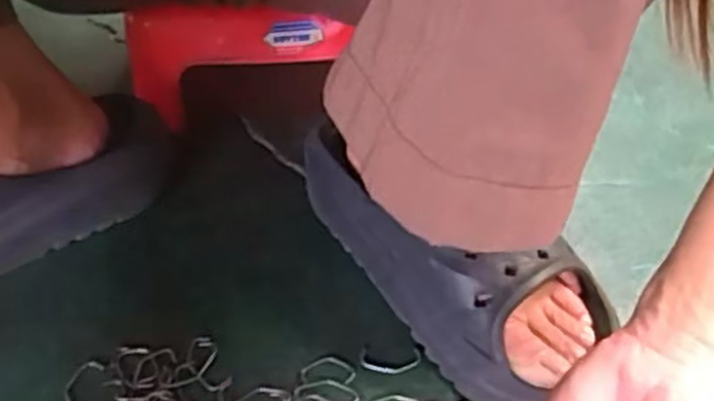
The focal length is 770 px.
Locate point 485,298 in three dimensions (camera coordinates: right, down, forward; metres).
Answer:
(0.069, 0.053, 0.415)

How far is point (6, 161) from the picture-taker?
450 mm

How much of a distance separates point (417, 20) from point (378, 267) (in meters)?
0.27

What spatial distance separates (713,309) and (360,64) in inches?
5.86

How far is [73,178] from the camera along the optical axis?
488mm

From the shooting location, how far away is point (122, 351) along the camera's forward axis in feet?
1.47

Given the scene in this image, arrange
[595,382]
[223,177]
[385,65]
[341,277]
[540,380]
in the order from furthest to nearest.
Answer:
1. [223,177]
2. [341,277]
3. [540,380]
4. [595,382]
5. [385,65]

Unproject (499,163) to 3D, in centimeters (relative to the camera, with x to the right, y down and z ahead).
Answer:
(3.8, -1.0, 20.8)

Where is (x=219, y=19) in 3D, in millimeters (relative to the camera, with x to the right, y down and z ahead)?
(-96, -126, 537)

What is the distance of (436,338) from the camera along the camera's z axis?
1.431ft

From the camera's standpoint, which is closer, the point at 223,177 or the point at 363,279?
the point at 363,279

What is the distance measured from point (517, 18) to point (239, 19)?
37.4cm

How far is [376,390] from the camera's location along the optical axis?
1.418 feet

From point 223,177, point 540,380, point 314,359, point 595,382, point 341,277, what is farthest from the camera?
point 223,177

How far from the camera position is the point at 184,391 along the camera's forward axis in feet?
1.40

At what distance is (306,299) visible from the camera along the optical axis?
1.582 ft

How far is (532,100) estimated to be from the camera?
201 millimetres

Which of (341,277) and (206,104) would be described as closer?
(341,277)

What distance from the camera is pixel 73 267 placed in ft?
1.61

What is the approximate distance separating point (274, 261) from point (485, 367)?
0.529 ft

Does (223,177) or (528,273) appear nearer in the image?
(528,273)

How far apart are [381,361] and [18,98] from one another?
260 millimetres

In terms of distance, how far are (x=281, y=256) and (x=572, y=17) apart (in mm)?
344
